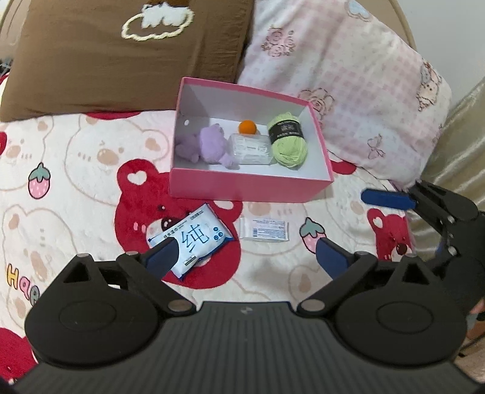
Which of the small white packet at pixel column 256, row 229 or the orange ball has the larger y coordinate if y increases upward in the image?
The orange ball

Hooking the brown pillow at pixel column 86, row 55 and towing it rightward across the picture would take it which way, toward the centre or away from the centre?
Toward the centre

